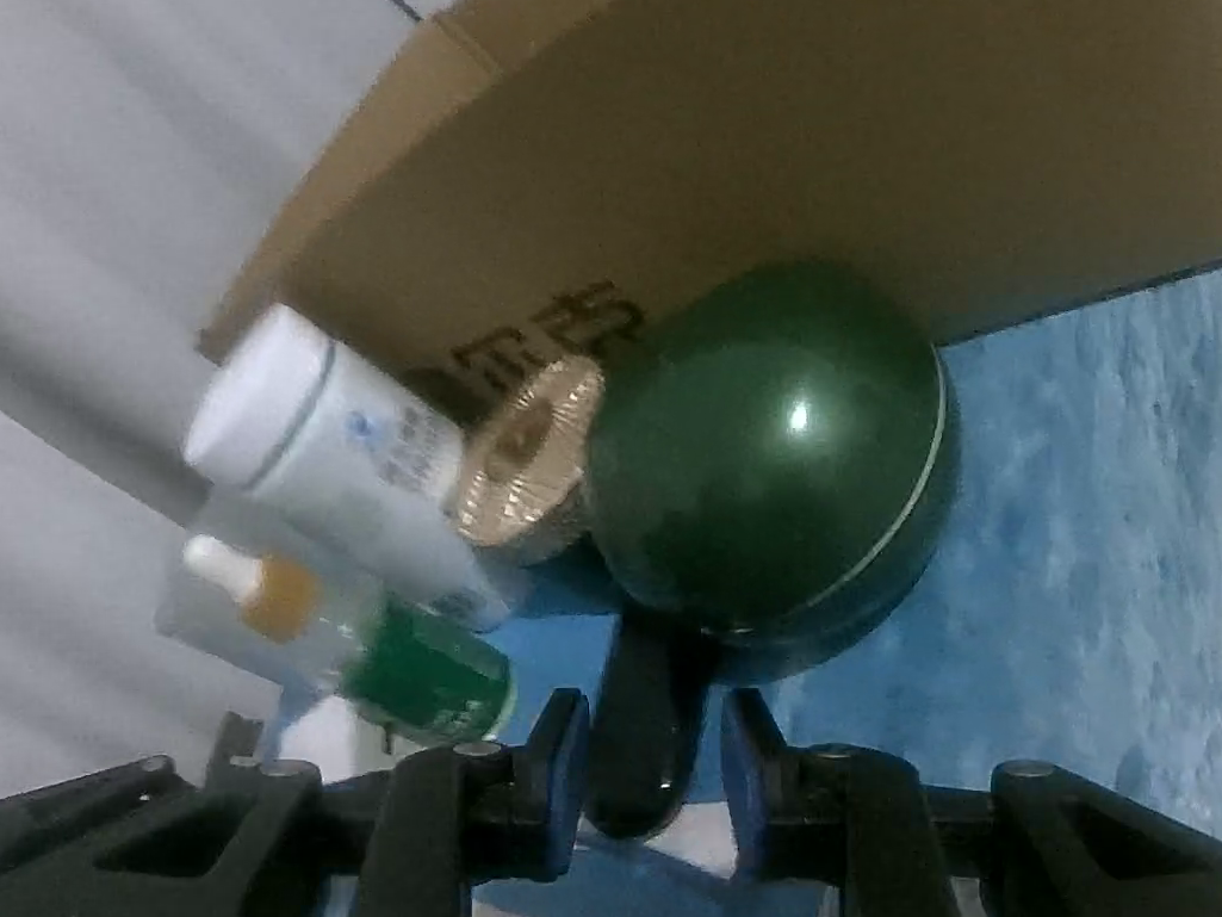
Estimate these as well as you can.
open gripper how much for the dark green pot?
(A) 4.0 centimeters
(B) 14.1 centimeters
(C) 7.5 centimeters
C
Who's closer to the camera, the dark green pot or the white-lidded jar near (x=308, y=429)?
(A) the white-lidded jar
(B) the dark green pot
B
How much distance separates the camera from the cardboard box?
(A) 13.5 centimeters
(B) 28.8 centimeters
A
